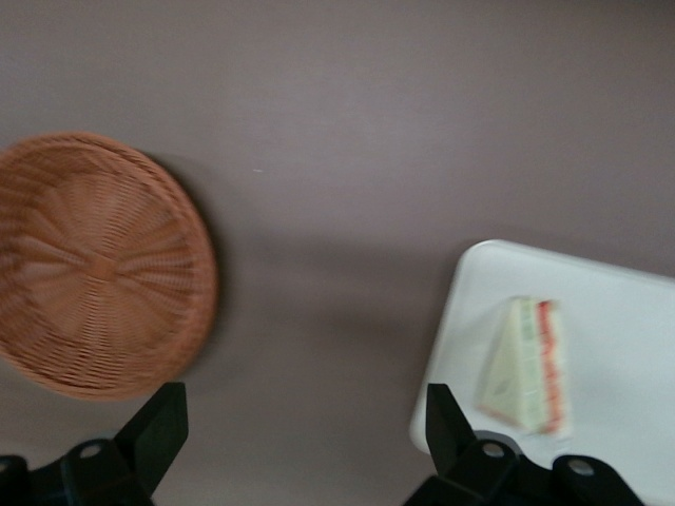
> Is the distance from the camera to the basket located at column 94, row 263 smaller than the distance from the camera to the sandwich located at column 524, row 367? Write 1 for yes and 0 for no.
0
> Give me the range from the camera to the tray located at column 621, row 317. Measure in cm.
That's 44.6cm.
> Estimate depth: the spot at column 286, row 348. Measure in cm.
Its depth is about 48.4cm.
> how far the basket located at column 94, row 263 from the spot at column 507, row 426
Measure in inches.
Straight line: 20.5in.
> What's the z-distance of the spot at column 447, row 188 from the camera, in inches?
About 17.2in from the camera.
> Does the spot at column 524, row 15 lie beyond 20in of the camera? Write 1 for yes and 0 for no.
0
